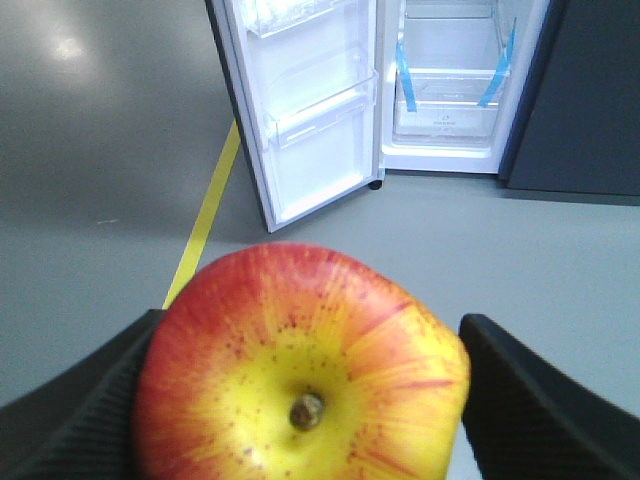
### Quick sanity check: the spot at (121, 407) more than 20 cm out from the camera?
no

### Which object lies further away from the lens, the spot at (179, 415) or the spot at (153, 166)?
the spot at (153, 166)

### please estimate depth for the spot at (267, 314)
9.6 cm

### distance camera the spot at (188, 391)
9.1 cm

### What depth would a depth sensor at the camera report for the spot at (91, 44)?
223.2 cm

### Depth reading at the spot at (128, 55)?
215.3 cm

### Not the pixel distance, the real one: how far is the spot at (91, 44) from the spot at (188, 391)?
250.5 cm

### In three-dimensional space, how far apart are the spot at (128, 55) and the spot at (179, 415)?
234.1 cm

